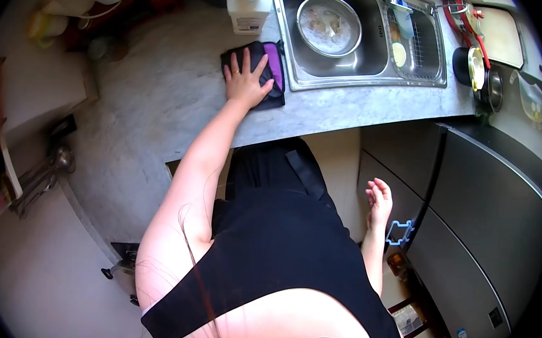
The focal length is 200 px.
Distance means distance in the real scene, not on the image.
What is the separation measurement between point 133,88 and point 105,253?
998mm

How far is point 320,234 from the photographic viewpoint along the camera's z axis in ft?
0.934

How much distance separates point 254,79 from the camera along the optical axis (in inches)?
19.03

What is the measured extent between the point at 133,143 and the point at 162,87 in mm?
225

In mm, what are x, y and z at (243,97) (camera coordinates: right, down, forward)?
(-67, -181, 468)

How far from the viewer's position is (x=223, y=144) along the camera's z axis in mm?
400

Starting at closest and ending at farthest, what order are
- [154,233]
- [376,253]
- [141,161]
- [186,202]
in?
[154,233] → [186,202] → [376,253] → [141,161]

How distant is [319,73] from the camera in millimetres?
729

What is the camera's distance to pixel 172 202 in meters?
0.253

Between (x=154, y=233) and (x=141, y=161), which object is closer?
(x=154, y=233)

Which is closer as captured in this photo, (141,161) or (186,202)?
(186,202)

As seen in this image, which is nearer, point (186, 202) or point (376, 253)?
point (186, 202)

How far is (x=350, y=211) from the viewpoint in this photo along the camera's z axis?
1769mm

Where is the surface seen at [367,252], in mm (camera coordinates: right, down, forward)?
(246, 208, 416)

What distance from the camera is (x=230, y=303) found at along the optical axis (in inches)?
5.97

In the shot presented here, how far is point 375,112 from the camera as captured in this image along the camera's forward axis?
1.936 feet

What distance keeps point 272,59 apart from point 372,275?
0.620m

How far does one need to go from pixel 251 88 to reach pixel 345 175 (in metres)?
1.901

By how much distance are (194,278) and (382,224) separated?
446mm

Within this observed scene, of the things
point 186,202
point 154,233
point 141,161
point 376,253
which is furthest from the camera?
point 141,161

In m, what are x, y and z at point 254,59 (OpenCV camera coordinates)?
(-0.041, -0.293, 0.462)

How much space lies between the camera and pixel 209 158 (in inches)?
14.06

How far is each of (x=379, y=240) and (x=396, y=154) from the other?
1290mm
